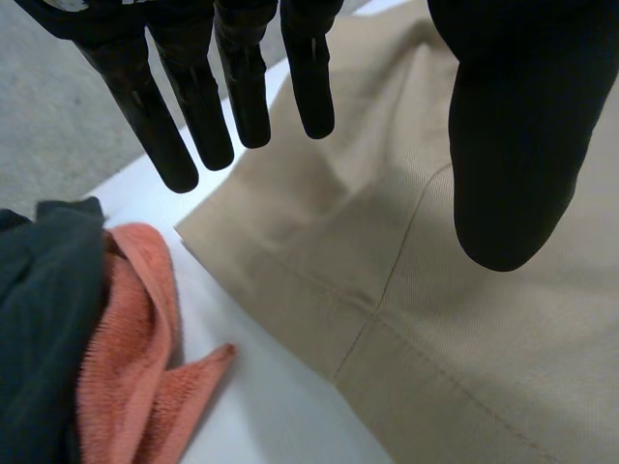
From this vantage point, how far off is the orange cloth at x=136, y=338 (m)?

It's roughly 0.18 m from the lens.

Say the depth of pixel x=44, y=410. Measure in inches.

6 in, roughly.

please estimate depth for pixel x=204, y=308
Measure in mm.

The camera is 204 mm from pixel x=204, y=308.

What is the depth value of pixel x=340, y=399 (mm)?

140 mm from the camera.

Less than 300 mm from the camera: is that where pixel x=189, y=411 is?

Yes

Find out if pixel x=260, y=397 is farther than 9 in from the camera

No

